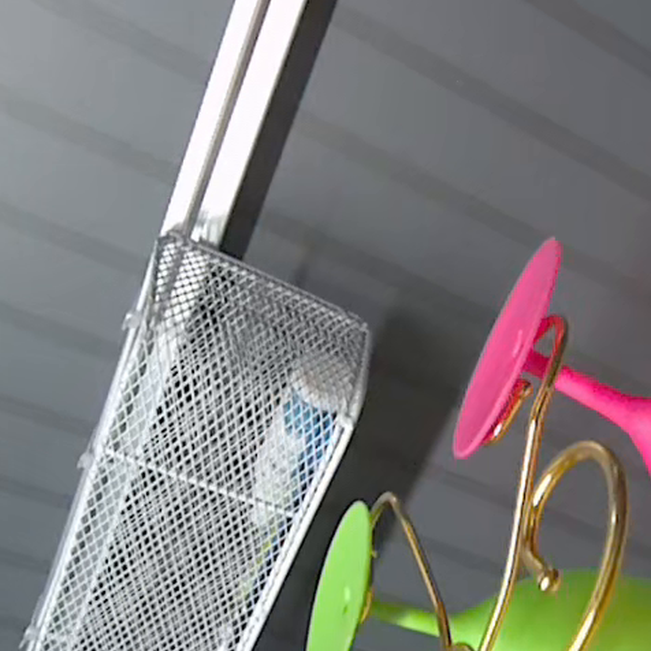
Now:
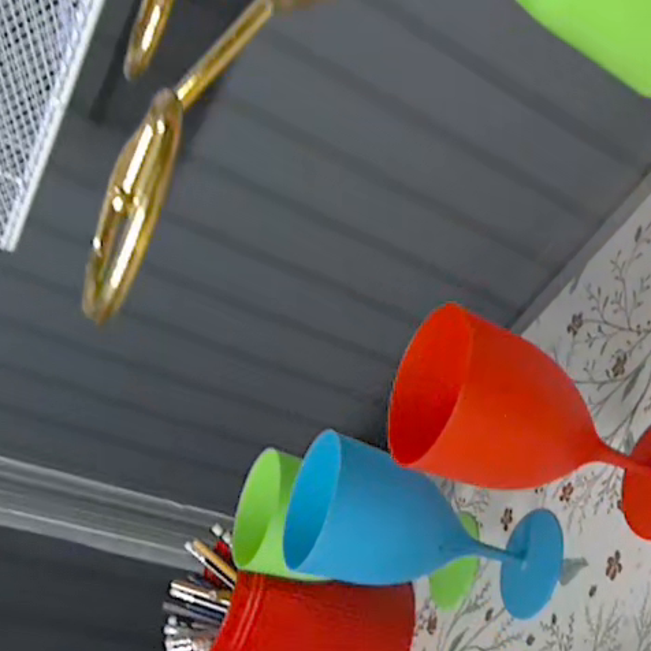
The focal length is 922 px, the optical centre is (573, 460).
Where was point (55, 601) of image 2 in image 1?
out of view
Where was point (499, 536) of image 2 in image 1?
out of view
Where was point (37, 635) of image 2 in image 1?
out of view
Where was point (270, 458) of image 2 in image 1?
out of view
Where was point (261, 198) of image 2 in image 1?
out of view
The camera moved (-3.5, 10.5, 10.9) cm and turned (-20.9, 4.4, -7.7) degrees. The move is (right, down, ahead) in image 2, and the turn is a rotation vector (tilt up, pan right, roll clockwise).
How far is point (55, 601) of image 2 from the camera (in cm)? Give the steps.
In image 1: out of view, so can't triangulate
Depth ≈ 89.4 cm
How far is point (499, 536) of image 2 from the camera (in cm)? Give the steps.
In image 1: out of view, so can't triangulate
Depth ≈ 70.1 cm
